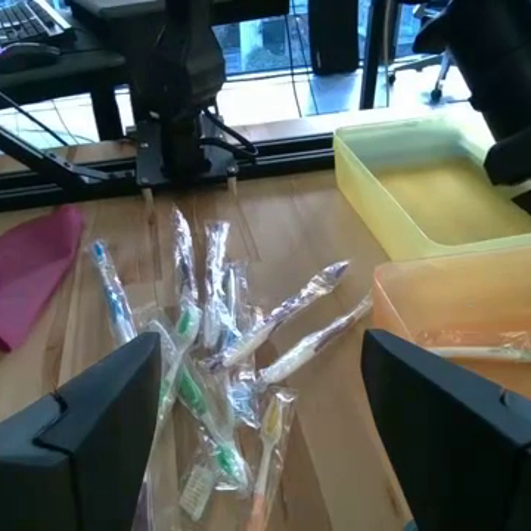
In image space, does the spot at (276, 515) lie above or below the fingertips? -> below
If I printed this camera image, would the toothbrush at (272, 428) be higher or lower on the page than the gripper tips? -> lower
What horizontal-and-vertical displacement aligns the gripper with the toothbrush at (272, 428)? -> 2.0 centimetres right; 15.4 centimetres down
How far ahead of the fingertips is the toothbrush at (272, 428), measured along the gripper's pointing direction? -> about 15.9 centimetres
